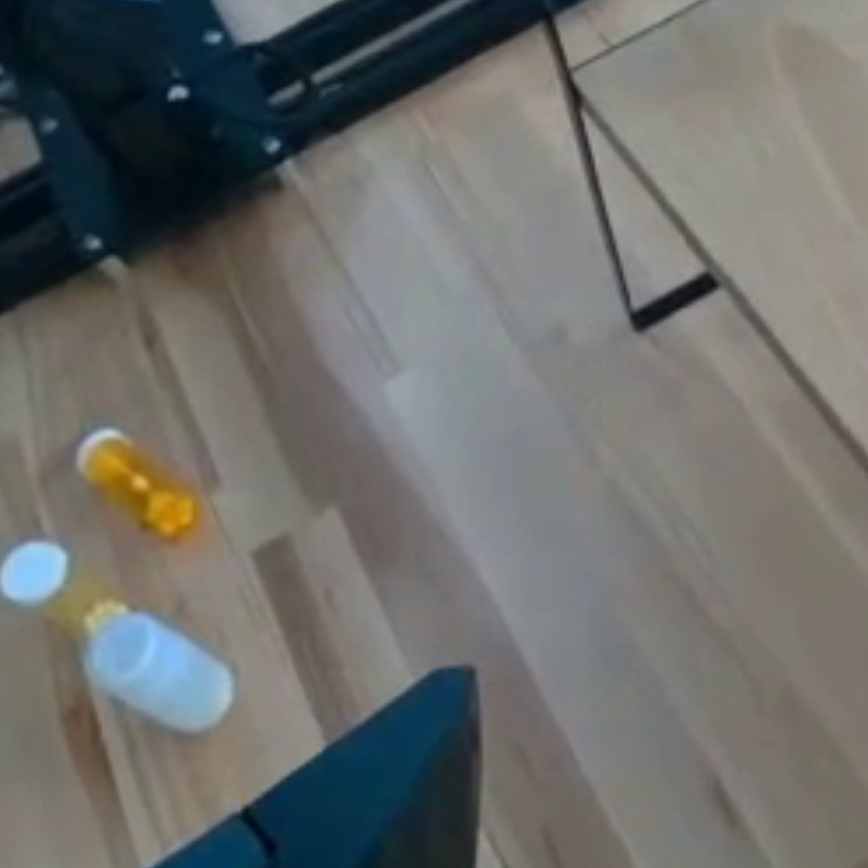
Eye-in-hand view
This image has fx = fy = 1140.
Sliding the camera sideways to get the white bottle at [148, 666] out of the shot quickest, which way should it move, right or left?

right

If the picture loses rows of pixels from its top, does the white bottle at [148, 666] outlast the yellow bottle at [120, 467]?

yes

